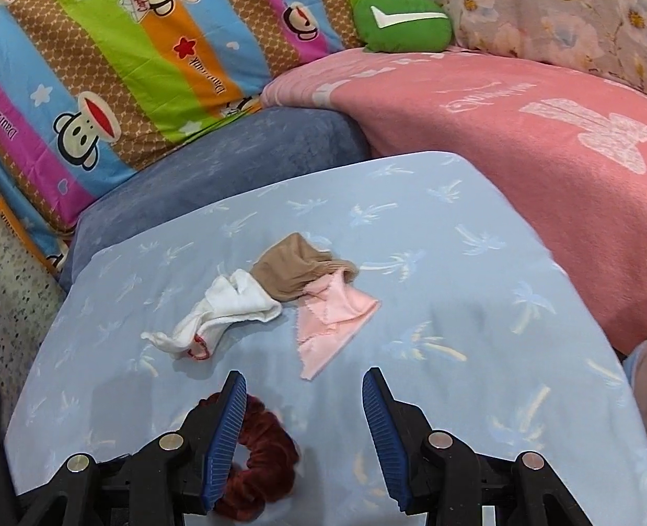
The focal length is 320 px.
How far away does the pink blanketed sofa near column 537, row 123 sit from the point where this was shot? 339 mm
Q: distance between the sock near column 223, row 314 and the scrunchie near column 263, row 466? 124 mm
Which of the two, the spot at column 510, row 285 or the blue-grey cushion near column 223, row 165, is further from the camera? the blue-grey cushion near column 223, row 165
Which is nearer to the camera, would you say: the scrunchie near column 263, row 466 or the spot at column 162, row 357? the scrunchie near column 263, row 466
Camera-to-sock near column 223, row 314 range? 244 mm
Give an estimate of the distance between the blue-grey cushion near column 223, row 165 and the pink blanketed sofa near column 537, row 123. 580 mm
